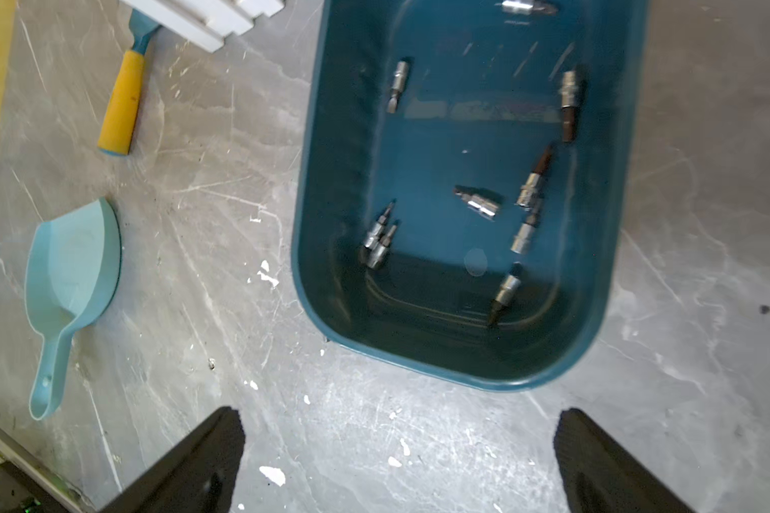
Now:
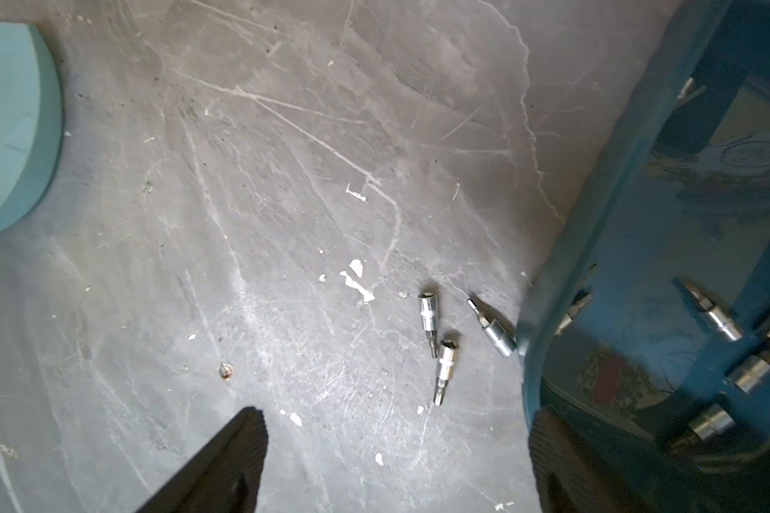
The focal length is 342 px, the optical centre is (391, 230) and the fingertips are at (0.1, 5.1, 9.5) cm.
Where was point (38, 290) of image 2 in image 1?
[120, 345]
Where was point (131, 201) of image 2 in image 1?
[153, 273]
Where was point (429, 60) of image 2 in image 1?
[274, 124]
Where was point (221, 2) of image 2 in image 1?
[176, 145]
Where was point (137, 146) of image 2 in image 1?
[152, 240]
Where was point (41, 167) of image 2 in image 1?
[111, 270]
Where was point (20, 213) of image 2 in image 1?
[107, 300]
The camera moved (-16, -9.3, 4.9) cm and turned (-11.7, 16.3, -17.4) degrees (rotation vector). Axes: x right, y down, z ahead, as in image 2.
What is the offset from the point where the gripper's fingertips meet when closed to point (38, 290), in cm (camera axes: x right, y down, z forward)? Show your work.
Match in image 1: (120, 345)
Lens distortion: small
Without the rotation = (120, 345) rotated by (11.7, -16.3, 17.4) degrees = (-100, 169)
Disparity in x = -100 - 38 = -138 px
Pixels from centre = -100 - 391 = -491 px
Depth = (focal length * move right - pixels from centre * move ahead) / disparity = (342 * (-16) - (-491) * 4.9) / (-138) = (-5472 - (-2405.9)) / (-138) = -3066.1 / (-138) = 22.2 cm
Right of the camera ≈ -23.1 cm
Down from the camera ≈ 3.6 cm
From the fingertips = (right, down, depth) - fingertips = (-23.1, 3.6, 22.2) - (0.1, 5.1, 9.5) = (-23.2, -1.5, 12.7) cm
Would closing now pinch that exact spot? no
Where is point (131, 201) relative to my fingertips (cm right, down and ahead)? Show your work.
Match in image 1: (153, 273)
Lens distortion: small
Without the rotation = (153, 273) rotated by (11.7, -16.3, 17.4) degrees = (-31, 90)
Disparity in x = -31 - 131 = -162 px
Pixels from centre = -31 - 391 = -422 px
Depth = (focal length * move right - pixels from centre * move ahead) / disparity = (342 * (-16) - (-422) * 4.9) / (-162) = (-5472 - (-2067.8)) / (-162) = -3404.2 / (-162) = 21.0 cm
Right of the camera ≈ -16.1 cm
Down from the camera ≈ -1.7 cm
From the fingertips = (right, down, depth) - fingertips = (-16.1, -1.7, 21.0) - (0.1, 5.1, 9.5) = (-16.2, -6.8, 11.5) cm
Would closing now pinch that exact spot? no
